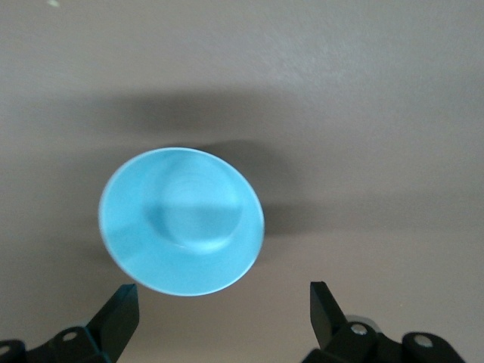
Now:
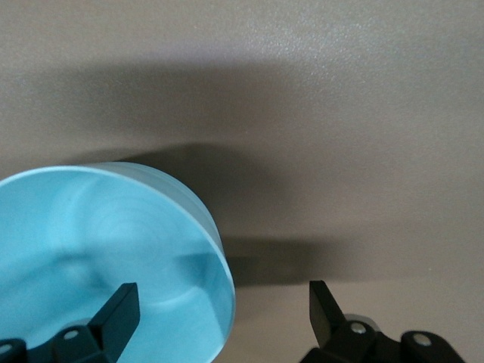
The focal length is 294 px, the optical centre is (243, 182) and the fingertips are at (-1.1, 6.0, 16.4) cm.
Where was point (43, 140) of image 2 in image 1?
[142, 136]
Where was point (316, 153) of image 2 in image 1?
[311, 147]
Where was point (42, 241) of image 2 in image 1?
[136, 201]
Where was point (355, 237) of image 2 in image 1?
[336, 203]
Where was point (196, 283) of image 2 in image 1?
[230, 234]
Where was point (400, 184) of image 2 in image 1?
[365, 169]
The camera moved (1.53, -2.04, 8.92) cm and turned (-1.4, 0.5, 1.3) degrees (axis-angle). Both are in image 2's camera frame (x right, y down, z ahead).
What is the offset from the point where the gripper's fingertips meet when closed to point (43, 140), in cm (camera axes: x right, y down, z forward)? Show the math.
Match in image 1: (142, 136)
Lens distortion: small
Without the rotation = (142, 136) rotated by (1.4, -0.5, -1.3) degrees = (138, 131)
Disparity in x = 138 - 43 = 95 px
Pixels from centre = 138 - 243 = -105 px
Depth = (focal length · move right - pixels from centre · move ahead) / disparity = (294 · 1.53 - (-105) · 8.92) / 95 = (449.82 - (-936.6)) / 95 = 1386.42 / 95 = 14.6 cm
Right of the camera ≈ -10.1 cm
Down from the camera ≈ -2.1 cm
From the fingertips = (right, down, depth) - fingertips = (-10.1, -2.1, 14.6) - (-1.1, 6.0, 16.4) = (-9.0, -8.1, -1.8) cm
Would closing now pinch that exact spot? no
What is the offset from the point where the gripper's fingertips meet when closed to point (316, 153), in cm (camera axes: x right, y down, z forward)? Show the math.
Match in image 1: (311, 147)
Lens distortion: small
Without the rotation = (311, 147) rotated by (1.4, -0.5, -1.3) degrees = (308, 138)
Disparity in y = 138 - 153 = -15 px
Pixels from centre = 138 - 182 = -44 px
Depth = (focal length · move down - pixels from centre · move ahead) / disparity = (294 · (-2.04) - (-44) · 8.92) / (-15) = (-599.76 - (-392.48)) / (-15) = -207.28 / (-15) = 13.8 cm
Right of the camera = (x - centre x) · depth / focal length = (316 - 243) · 13.8 / 294 = 3.4 cm
Down from the camera = (y - centre y) · depth / focal length = (153 - 182) · 13.8 / 294 = -1.4 cm
From the fingertips = (right, down, depth) - fingertips = (3.4, -1.4, 13.8) - (-1.1, 6.0, 16.4) = (4.5, -7.4, -2.6) cm
Would closing now pinch that exact spot? no
